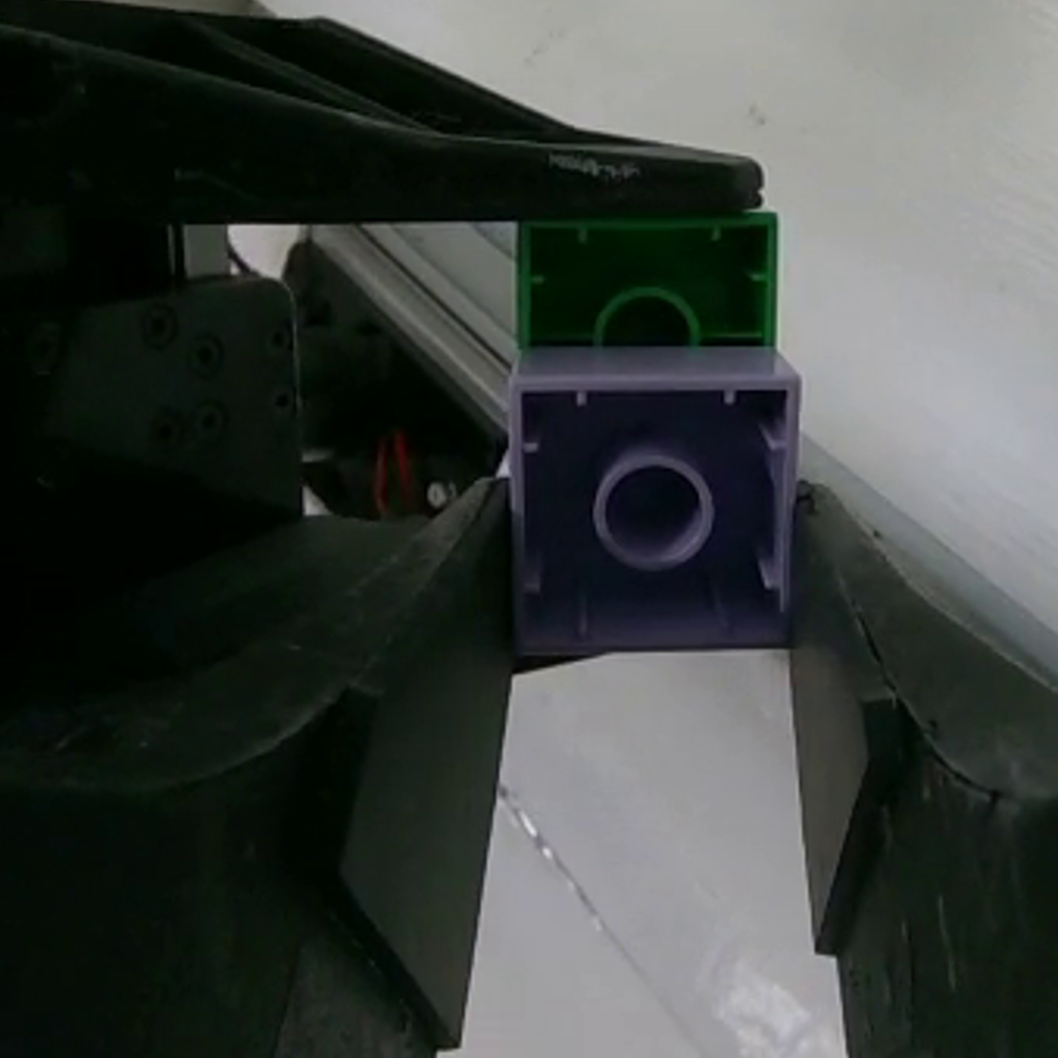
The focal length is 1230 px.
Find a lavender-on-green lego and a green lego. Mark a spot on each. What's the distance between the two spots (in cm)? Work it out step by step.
Lavender-on-green lego: at (650, 454), depth ≈ 13.4 cm
Green lego: at (691, 282), depth ≈ 15.4 cm
Gap in the image plane ≈ 2.0 cm
Depth gap = 15.4 − 13.4 = 2.0 cm
Distance = √(gap in the image plane² + depth gap²) = √(2.0² + 2.0²) = 2.8 cm
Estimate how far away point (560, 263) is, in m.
0.151
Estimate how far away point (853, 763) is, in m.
0.081
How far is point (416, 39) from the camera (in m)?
0.573
